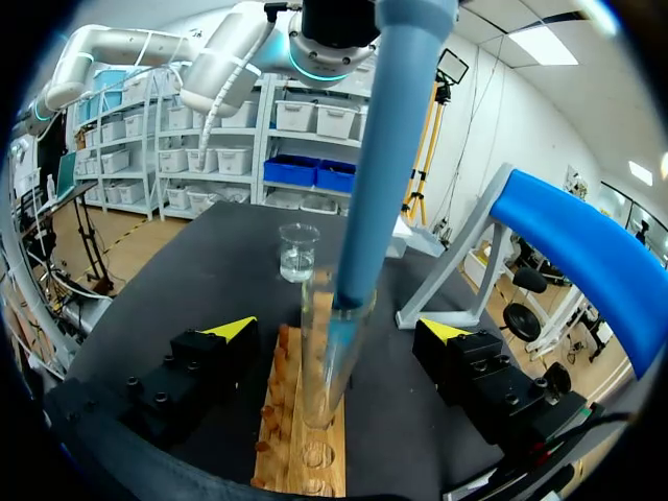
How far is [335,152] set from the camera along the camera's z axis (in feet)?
6.909

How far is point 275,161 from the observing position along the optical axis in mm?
1820

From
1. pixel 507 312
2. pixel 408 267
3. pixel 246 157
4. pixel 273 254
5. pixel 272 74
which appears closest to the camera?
pixel 273 254

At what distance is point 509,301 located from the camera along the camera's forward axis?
1.669 metres

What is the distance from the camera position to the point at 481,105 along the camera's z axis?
5.819 feet

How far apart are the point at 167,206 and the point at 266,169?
1376mm

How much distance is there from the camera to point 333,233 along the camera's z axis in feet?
1.808

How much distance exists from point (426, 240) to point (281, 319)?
419mm

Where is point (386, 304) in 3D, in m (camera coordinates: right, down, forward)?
(0.081, 0.101, 0.355)

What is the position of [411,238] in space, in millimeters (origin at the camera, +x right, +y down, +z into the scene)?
(181, -14, 527)

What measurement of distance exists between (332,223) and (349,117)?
1163mm

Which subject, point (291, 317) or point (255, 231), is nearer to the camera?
point (291, 317)

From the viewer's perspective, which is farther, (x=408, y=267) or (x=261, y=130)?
(x=261, y=130)

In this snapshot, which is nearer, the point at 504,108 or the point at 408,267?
the point at 408,267

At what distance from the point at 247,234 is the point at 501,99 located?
306.6 centimetres

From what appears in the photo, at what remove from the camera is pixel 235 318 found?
0.271 m

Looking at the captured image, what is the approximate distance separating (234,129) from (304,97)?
730 mm

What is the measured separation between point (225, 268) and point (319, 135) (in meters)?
1.429

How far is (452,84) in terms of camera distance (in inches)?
47.10

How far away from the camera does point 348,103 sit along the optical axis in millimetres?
1753

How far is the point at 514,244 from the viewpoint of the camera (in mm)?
2217

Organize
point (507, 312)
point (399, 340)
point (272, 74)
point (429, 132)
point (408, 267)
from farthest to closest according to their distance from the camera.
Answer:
point (429, 132)
point (272, 74)
point (507, 312)
point (408, 267)
point (399, 340)

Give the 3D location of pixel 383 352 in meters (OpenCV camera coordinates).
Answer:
(0.061, 0.146, 0.269)
